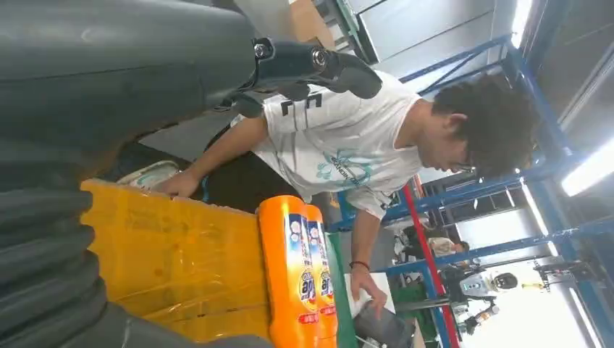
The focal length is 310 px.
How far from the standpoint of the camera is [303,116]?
0.68 metres

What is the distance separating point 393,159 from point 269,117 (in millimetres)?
307

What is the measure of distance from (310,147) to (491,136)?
15.06 inches

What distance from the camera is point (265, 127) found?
2.353ft

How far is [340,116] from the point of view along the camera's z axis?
677mm

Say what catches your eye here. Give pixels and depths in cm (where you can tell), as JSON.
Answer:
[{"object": "white T-shirt", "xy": [348, 152], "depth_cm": 74.5}, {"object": "yellow sheet", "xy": [181, 247]}]

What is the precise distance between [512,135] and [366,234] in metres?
0.49

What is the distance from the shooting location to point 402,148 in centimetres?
72.1

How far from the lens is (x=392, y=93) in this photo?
67.8 cm

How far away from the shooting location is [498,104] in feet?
1.87

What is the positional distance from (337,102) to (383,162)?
0.19 meters

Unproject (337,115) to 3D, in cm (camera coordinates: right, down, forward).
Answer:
(5.5, -13.1, 67.4)

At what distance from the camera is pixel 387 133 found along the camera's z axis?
696 millimetres

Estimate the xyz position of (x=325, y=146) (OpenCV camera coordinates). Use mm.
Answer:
(33, -69, 744)

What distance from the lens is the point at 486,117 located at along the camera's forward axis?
577 millimetres
